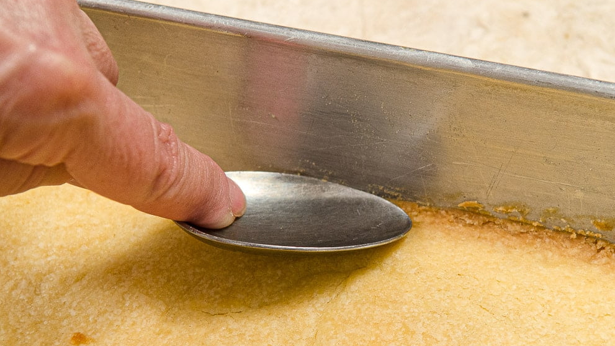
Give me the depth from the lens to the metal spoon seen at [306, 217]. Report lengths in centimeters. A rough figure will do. Approx. 20cm
